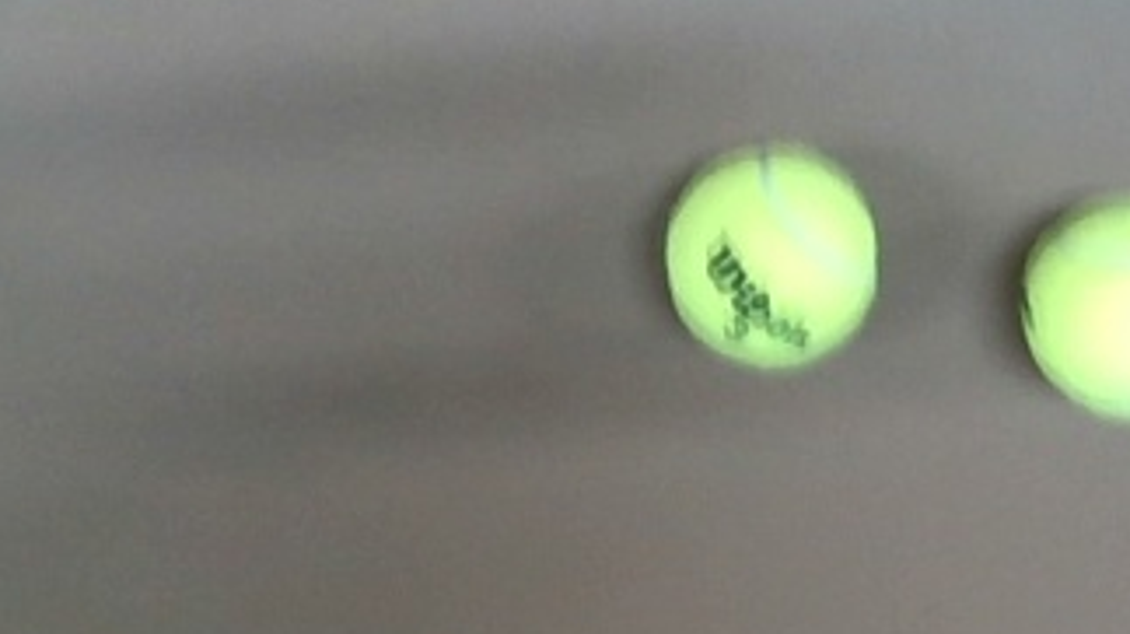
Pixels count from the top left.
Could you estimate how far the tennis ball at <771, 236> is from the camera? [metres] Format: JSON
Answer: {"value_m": 0.407}
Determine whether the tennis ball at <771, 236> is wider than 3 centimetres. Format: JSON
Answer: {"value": true}
